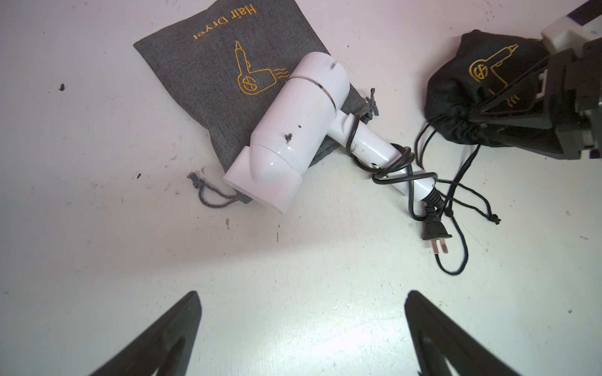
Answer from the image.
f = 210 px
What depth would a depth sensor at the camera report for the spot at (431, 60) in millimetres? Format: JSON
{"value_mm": 330}
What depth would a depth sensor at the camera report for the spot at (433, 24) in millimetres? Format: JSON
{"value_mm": 350}
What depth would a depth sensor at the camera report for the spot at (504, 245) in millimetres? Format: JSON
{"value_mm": 271}
